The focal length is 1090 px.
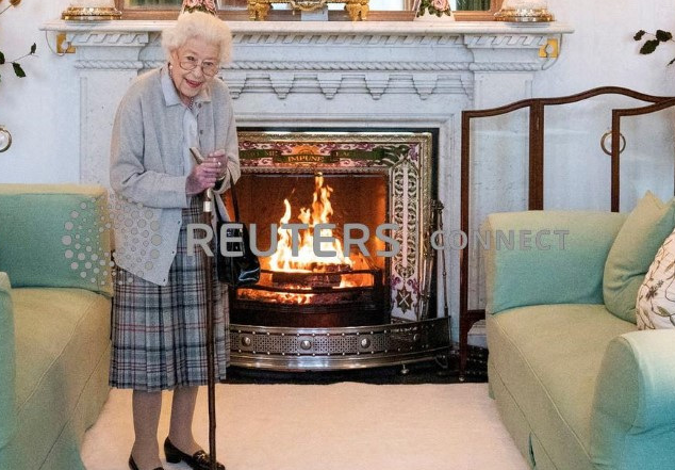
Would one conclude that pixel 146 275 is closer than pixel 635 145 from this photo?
Yes

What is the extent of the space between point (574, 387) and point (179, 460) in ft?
3.96

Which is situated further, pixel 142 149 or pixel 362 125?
pixel 362 125

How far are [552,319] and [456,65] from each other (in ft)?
4.98

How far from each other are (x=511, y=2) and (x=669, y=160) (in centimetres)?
98

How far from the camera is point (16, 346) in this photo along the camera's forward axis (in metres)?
2.87

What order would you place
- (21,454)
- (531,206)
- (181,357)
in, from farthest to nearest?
(531,206) > (181,357) > (21,454)

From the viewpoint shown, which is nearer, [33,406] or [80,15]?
[33,406]

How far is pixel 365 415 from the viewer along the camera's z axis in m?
3.83

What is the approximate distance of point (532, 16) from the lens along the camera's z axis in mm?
4521

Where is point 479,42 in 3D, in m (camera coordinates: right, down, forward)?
(0.59, -0.81, 4.58)

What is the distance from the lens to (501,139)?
4.72 metres

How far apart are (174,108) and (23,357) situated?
0.77 m

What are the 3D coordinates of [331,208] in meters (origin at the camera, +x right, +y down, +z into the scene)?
(-0.03, -0.12, 4.90)

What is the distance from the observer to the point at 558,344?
321 centimetres

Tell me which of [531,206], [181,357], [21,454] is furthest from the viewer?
[531,206]

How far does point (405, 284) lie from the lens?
4866 millimetres

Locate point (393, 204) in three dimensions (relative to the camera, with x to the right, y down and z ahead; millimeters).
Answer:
(247, -137, 4839)

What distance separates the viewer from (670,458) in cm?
230

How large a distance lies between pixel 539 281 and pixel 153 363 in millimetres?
1473

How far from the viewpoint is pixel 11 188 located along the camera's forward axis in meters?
3.91

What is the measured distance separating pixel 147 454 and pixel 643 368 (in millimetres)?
1480

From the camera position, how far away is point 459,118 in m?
4.74
